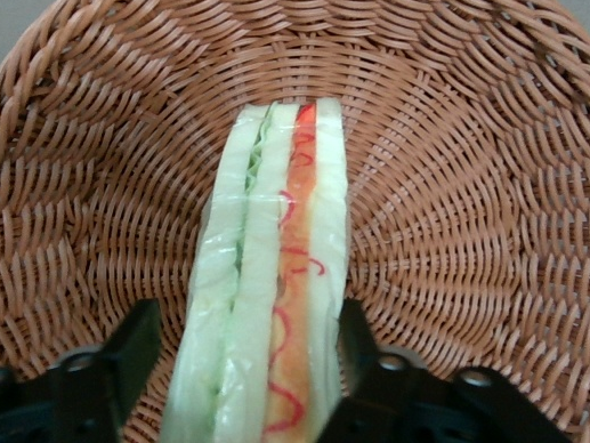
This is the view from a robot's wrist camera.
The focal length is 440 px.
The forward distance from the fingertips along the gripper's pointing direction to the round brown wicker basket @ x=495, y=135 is 6.0 centimetres.
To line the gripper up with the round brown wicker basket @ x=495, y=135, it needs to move 11.4 centimetres to the right.
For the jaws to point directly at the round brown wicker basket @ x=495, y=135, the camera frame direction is up.
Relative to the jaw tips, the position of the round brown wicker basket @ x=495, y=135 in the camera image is higher.
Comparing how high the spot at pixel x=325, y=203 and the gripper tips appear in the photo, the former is higher.
